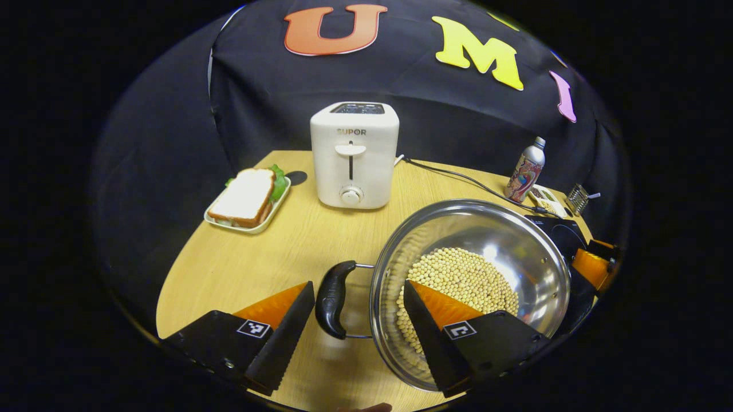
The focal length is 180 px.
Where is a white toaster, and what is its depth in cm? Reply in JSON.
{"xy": [355, 126], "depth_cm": 18.9}
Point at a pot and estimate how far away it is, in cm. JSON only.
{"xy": [472, 225], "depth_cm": 20.4}
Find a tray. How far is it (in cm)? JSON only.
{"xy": [253, 230], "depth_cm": 21.5}
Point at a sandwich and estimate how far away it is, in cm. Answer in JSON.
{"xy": [240, 209], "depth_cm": 21.7}
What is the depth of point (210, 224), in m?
0.228
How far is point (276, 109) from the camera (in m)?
0.415
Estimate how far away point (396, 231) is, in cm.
16.1
